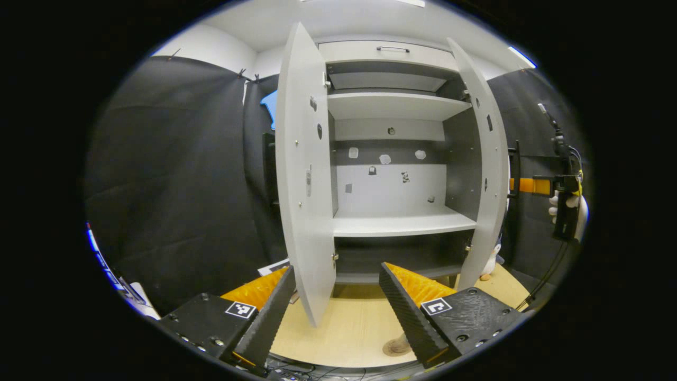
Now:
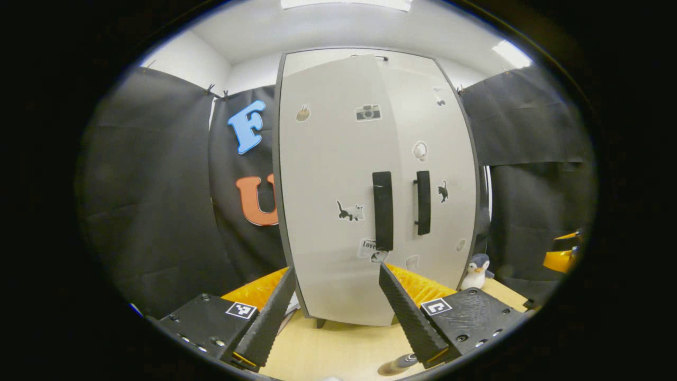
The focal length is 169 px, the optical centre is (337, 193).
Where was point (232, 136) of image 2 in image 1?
[265, 114]
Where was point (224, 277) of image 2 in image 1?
[250, 247]
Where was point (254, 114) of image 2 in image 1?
hidden
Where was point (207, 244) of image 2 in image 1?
[236, 213]
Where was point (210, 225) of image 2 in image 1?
[241, 196]
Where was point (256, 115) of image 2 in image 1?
hidden
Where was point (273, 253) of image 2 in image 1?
hidden
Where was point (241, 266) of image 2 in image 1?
[267, 237]
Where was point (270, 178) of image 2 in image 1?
hidden
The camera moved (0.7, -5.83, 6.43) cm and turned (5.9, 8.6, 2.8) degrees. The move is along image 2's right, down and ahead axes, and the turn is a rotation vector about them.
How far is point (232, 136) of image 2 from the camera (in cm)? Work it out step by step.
In image 1: (265, 114)
Lens distortion: too large to triangulate
Estimated depth ≈ 79.7 cm
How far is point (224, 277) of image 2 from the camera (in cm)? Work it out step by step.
In image 1: (250, 247)
Lens distortion: too large to triangulate
Estimated depth ≈ 68.6 cm
